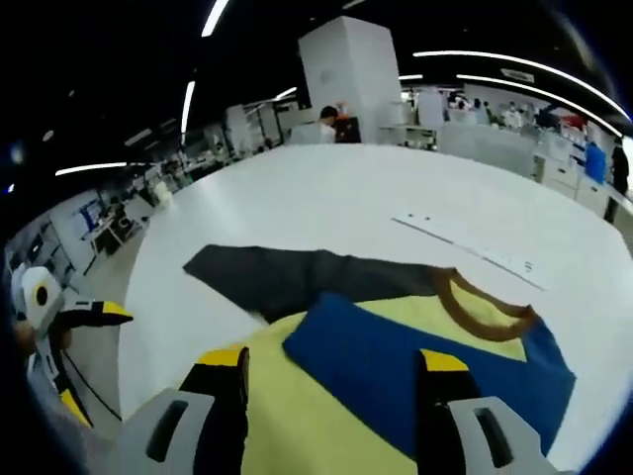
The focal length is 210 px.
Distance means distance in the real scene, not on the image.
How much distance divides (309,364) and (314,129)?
162.8cm

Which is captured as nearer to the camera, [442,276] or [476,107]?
[442,276]

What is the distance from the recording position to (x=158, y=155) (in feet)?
11.21

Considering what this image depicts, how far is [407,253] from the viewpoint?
28.3 centimetres

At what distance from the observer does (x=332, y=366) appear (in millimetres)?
168

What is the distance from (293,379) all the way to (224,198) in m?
0.70

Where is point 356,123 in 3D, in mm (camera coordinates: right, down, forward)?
(378, -1642, 2267)

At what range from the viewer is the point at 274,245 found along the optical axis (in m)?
0.36

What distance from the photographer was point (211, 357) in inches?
3.29

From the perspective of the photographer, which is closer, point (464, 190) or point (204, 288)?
point (204, 288)

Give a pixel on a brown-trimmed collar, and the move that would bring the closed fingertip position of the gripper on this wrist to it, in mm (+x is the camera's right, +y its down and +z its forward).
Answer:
(485, 302), offset (168, 0, 56)

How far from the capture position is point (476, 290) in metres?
0.20

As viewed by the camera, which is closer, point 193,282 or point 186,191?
point 193,282

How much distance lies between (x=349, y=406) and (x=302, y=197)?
1.544 feet

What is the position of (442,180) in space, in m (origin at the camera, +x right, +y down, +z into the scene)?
(0.303, -0.190, 0.466)

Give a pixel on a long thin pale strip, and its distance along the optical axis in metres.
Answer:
(471, 248), 0.261 metres

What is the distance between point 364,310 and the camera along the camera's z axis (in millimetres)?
214

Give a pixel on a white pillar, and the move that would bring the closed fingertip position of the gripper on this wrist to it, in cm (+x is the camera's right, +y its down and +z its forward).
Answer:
(356, 84), offset (36.4, -216.8, 185.7)

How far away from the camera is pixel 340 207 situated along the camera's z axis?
43.1cm

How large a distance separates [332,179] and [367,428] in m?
0.58
